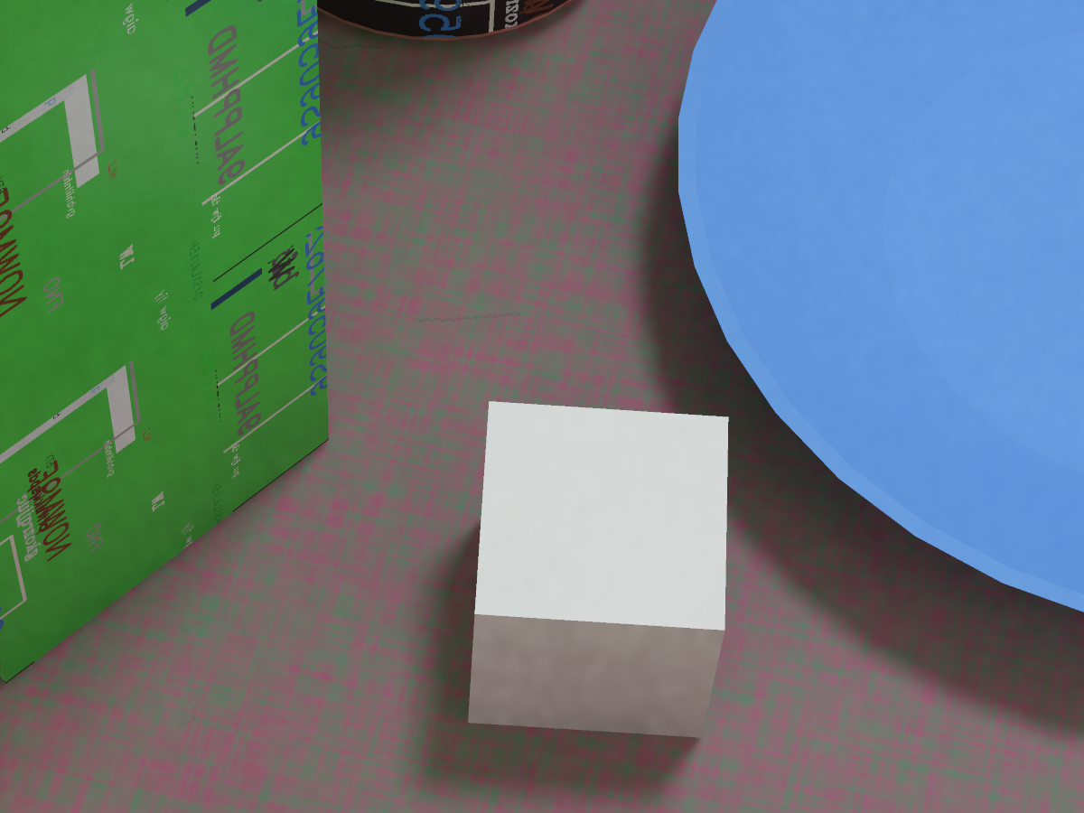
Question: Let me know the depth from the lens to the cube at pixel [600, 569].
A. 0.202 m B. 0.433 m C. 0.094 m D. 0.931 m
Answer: B

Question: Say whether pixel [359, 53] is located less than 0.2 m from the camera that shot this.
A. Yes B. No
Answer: B

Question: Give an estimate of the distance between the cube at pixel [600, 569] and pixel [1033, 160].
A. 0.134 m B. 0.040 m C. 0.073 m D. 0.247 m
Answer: A

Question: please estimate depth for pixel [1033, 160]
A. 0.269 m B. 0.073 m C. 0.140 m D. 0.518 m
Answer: D

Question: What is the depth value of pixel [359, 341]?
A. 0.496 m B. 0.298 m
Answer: A

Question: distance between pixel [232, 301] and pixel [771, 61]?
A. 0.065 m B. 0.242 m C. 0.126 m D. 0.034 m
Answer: C

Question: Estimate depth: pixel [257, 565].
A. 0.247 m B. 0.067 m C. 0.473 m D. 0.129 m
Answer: C

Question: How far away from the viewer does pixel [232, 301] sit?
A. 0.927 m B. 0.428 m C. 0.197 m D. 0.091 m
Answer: B

